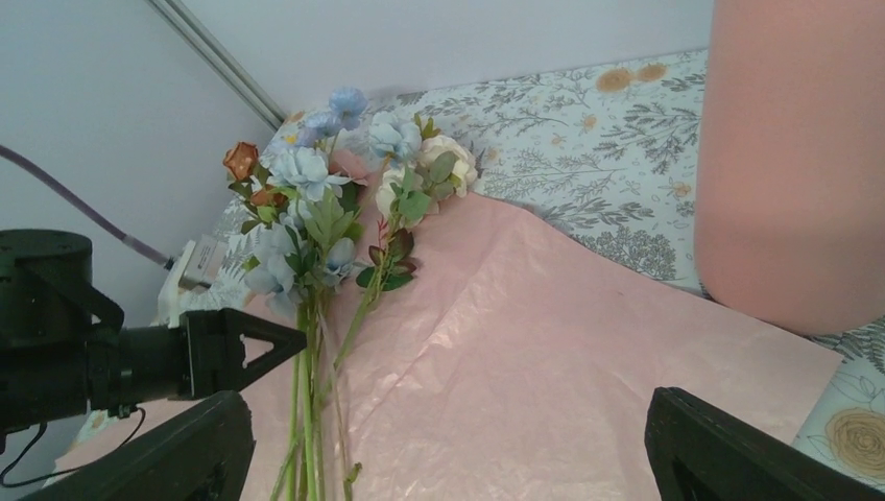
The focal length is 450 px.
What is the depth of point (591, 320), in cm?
37.6
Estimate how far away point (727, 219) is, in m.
0.258
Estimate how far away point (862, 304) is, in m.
0.260
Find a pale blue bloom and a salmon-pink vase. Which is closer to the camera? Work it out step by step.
Pale blue bloom: pixel (395, 135), depth ≈ 47.0 cm
Salmon-pink vase: pixel (791, 167), depth ≈ 20.2 cm
Compare the depths: 20.2 < 47.0
Closer to the camera: salmon-pink vase
